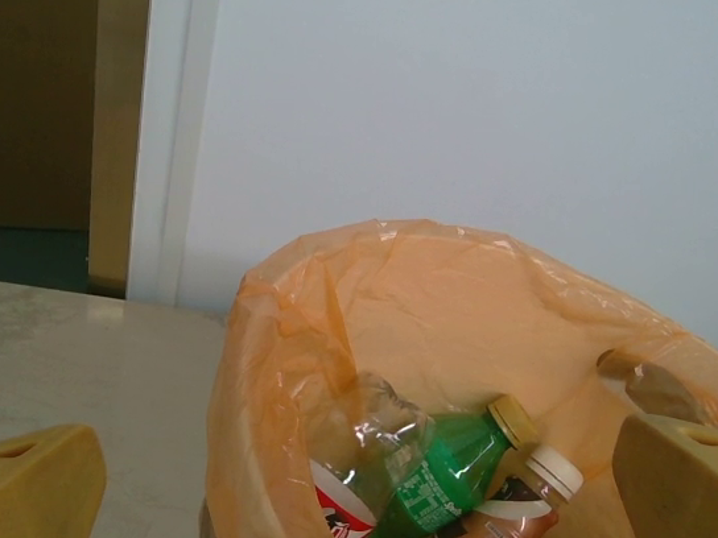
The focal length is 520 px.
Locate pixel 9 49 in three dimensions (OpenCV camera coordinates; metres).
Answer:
(-1.129, -0.710, 1.607)

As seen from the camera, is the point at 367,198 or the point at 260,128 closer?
the point at 260,128

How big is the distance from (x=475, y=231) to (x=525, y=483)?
6.14 inches

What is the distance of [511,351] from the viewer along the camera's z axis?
0.333 meters

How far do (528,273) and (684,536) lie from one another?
0.790ft

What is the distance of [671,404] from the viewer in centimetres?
28.0

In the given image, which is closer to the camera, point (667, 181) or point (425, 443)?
point (425, 443)

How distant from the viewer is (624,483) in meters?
0.093

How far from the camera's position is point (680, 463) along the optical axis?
7.7cm

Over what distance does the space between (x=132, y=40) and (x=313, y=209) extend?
26.2 centimetres

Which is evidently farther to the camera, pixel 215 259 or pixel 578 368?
pixel 215 259

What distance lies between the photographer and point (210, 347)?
0.600 meters

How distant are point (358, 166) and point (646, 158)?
0.358 metres

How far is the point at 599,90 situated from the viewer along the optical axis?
1.914 feet

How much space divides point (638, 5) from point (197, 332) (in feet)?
2.004

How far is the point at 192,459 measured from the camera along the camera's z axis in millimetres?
470

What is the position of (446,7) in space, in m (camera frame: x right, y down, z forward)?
(0.090, -0.270, 0.521)

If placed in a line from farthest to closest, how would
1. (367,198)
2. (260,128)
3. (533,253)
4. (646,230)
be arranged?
(646,230)
(367,198)
(260,128)
(533,253)

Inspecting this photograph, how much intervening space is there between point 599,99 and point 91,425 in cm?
63.5

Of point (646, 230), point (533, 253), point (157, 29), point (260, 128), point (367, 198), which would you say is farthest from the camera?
point (646, 230)

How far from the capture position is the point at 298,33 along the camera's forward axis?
1.702 ft

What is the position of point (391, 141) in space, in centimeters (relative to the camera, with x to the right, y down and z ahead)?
(3.7, -14.7, 59.0)

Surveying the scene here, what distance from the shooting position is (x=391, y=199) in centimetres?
62.8
